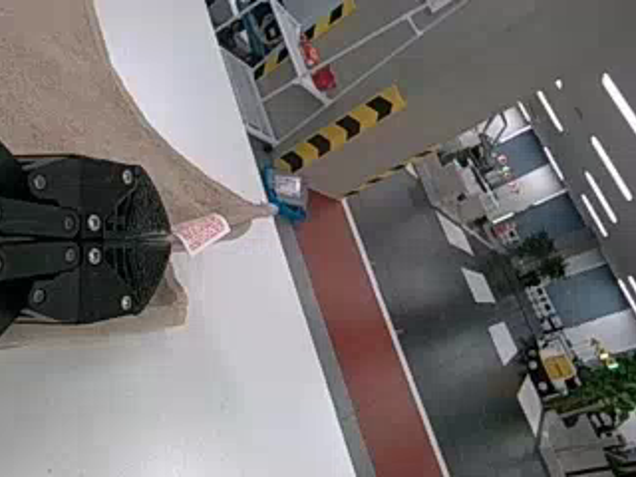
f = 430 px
[request] Find the depth of pixel (424, 247).
[reply] 4.94 m.
[request] Find the depth of pixel (144, 106).
[reply] 0.39 m.
[request] Find the depth of pixel (380, 120).
[reply] 2.26 m.
[request] Find the depth of pixel (320, 58).
[reply] 2.41 m.
